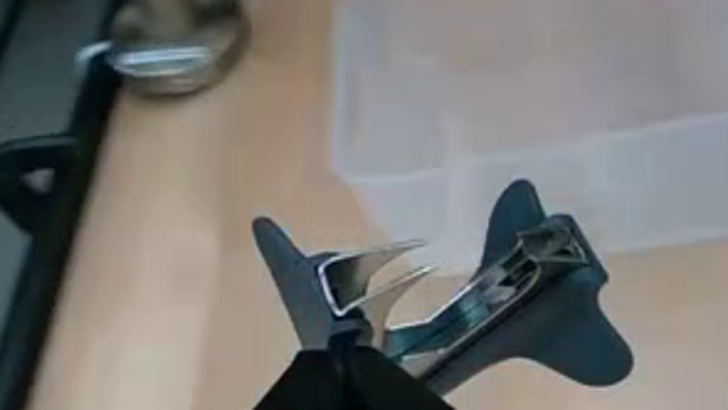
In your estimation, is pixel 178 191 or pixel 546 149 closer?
pixel 546 149

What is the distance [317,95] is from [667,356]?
9.69 inches

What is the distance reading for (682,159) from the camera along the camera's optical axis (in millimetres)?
301

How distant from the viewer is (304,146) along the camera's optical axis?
455 mm

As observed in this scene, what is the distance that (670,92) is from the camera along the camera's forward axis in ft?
1.314

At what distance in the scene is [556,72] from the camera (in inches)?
16.94

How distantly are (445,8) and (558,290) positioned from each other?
0.371 m

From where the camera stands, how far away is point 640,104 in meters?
0.402

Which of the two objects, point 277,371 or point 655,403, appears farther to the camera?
point 277,371

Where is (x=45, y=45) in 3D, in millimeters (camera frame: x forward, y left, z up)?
(2287, 945, 473)

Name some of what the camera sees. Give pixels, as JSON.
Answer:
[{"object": "metal stapler remover", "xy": [462, 295]}]

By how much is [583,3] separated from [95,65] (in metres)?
0.315

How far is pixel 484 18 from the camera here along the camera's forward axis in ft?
1.550

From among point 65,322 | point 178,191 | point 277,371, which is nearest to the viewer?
point 277,371

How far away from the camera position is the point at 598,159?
0.300m

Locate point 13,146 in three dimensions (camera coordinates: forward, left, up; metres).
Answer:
(0.483, 0.222, 0.037)

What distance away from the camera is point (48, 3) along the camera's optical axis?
2437mm

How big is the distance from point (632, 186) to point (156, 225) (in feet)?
0.851
